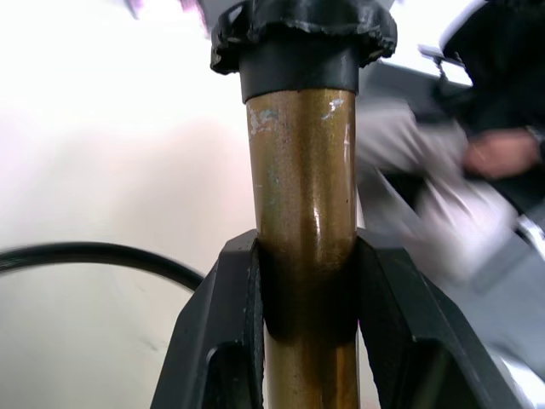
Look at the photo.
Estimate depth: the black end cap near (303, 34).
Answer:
6.7 cm
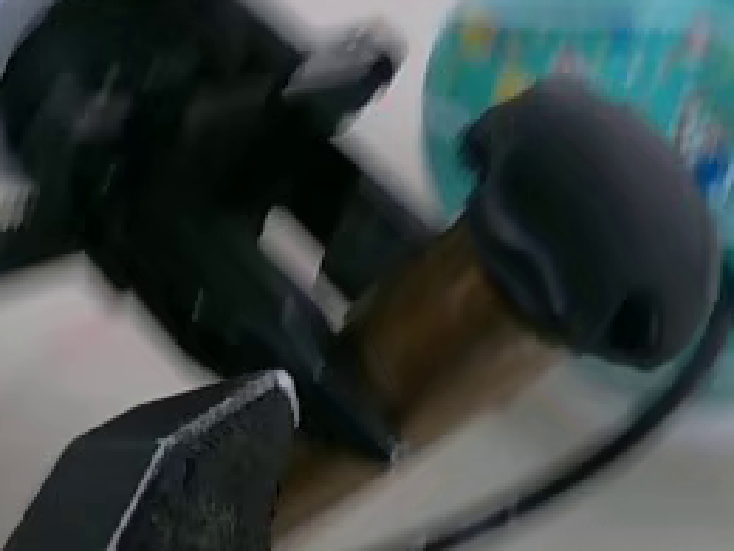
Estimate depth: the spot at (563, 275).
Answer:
15.9 cm
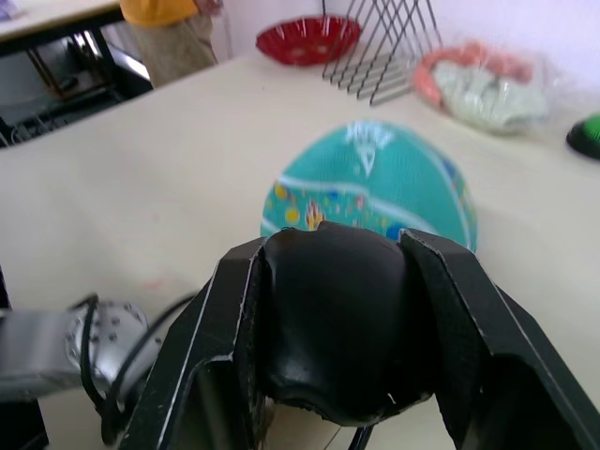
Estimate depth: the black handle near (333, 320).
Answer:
6.9 cm
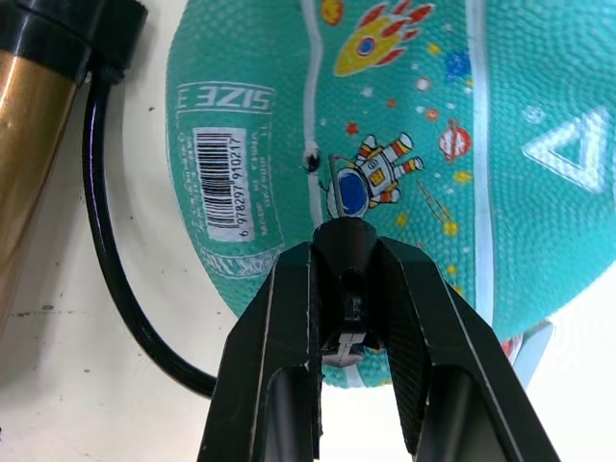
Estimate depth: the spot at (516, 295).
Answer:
11.5 cm
